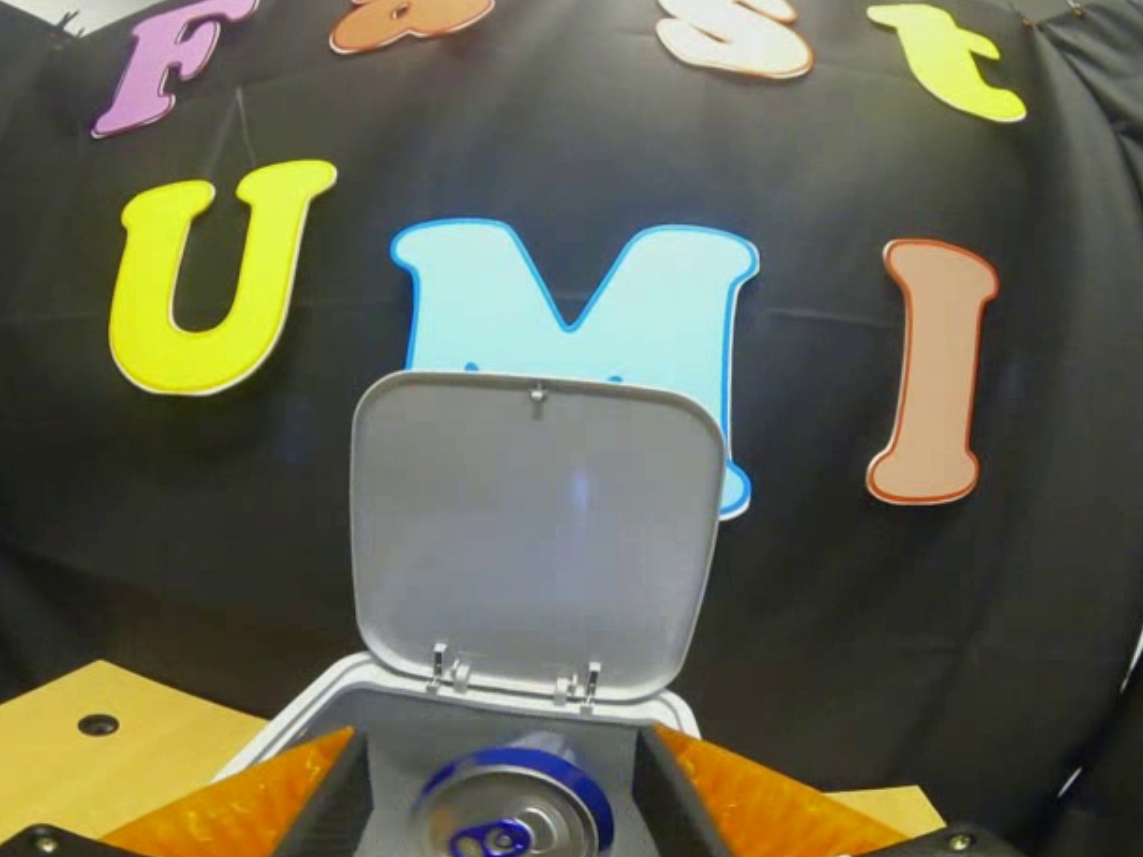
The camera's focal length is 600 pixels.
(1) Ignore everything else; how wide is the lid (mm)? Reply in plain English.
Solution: Best guess: 179 mm.
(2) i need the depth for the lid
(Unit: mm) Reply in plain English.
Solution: 283 mm or so.
